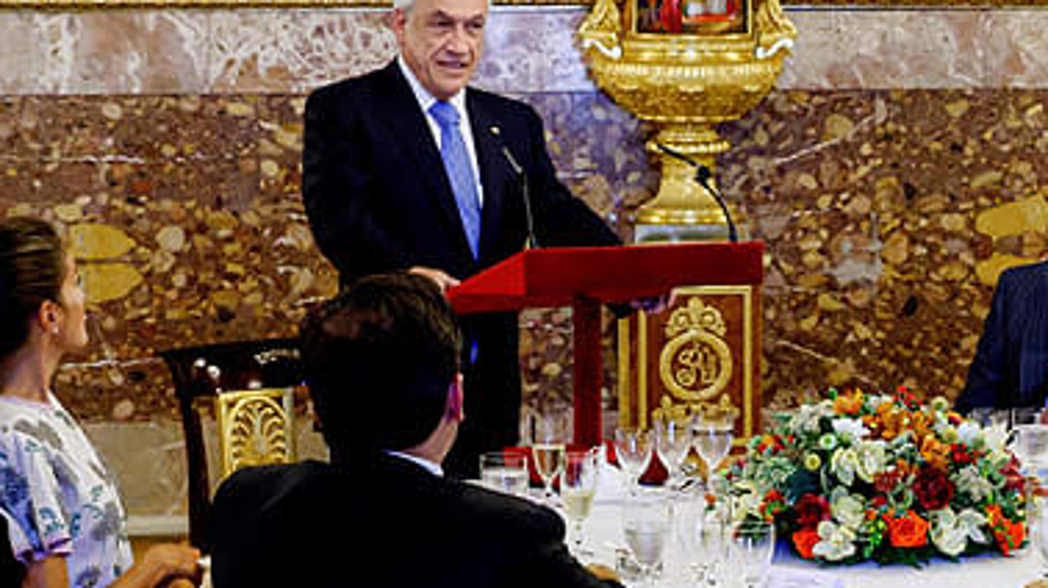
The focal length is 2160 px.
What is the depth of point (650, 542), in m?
3.113
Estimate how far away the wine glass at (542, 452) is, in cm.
368.8
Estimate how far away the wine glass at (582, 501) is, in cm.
349.0
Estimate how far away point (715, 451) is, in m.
3.566
